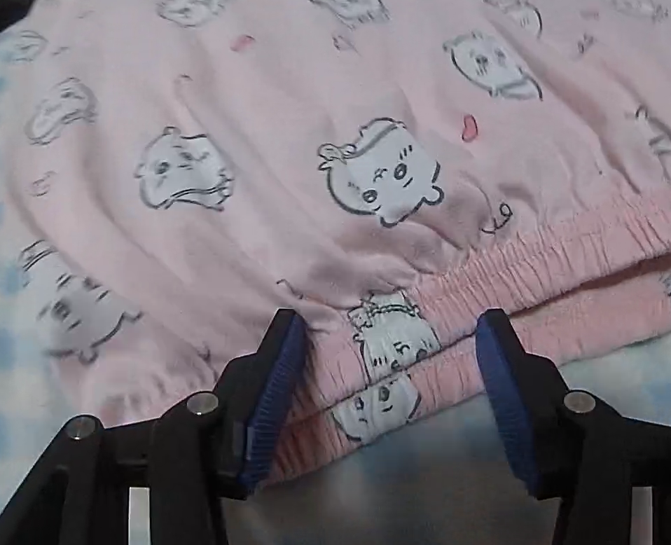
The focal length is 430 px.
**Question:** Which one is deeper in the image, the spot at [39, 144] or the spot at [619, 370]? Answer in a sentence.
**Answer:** The farther one is the spot at [39, 144].

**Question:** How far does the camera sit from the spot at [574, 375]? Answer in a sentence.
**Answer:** Its depth is about 11.0 centimeters.

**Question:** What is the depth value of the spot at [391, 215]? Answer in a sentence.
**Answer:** I'd say 12.8 centimeters.

